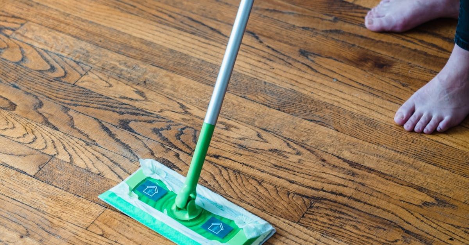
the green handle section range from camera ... 4.1ft
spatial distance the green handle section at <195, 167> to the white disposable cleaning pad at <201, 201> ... 0.3ft
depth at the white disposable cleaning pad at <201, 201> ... 4.3ft
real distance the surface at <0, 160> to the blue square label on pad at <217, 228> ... 1.3ft
